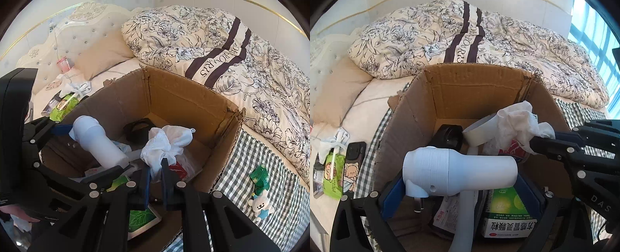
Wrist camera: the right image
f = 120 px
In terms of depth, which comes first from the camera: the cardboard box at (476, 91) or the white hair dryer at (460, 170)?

the white hair dryer

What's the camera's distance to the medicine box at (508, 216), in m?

0.11 metres

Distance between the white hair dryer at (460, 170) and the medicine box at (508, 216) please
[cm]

10 centimetres

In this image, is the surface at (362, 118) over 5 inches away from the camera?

yes

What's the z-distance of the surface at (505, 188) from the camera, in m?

0.14 metres

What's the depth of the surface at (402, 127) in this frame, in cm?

14 centimetres

